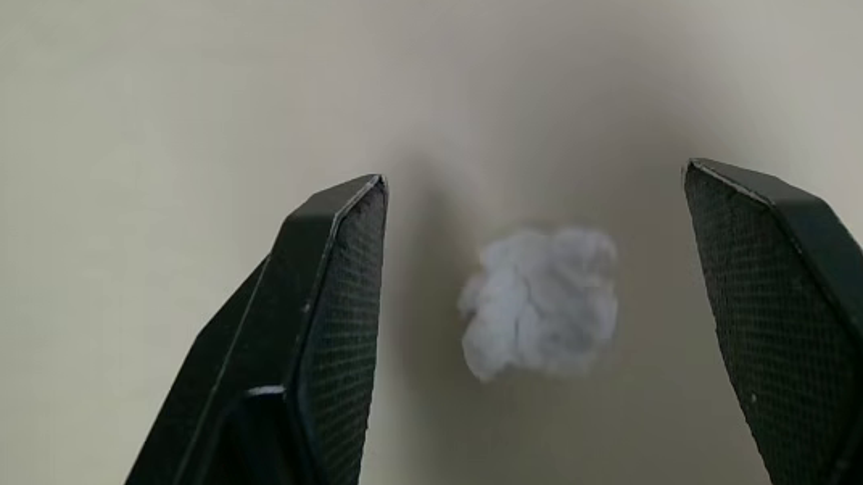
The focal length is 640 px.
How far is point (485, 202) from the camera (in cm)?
13.2
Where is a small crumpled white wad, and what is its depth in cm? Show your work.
Position in the image: (543, 300)
Endpoints: (458, 307), (617, 300)
Apparent size = √((617 - 458)² + (307 - 300)²) = 159 px
Actual size ≈ 3.2 cm
Distance from the camera = focal length · actual size / apparent size = 640 · 3.2 / 159 = 12.9 cm
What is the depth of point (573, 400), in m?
0.115
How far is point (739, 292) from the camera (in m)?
0.080
